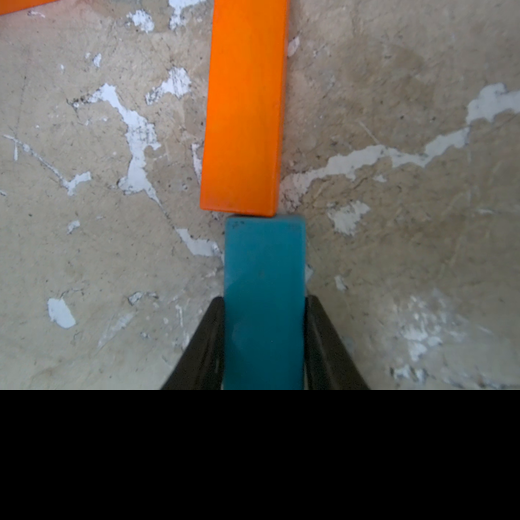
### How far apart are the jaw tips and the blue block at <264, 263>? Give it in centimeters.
2.1 centimeters

